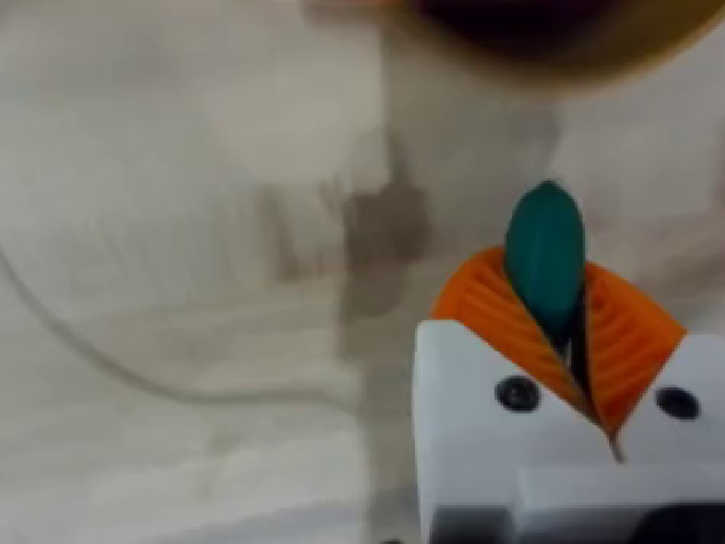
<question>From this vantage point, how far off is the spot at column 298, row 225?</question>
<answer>24.8 centimetres</answer>
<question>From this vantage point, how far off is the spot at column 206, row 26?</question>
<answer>21.5 centimetres</answer>
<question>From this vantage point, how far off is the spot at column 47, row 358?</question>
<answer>26.0 centimetres</answer>
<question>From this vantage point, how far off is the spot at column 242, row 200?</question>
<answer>24.2 centimetres</answer>
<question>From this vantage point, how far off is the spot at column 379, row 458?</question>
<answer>29.8 centimetres</answer>
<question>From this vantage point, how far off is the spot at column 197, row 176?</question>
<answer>23.6 centimetres</answer>
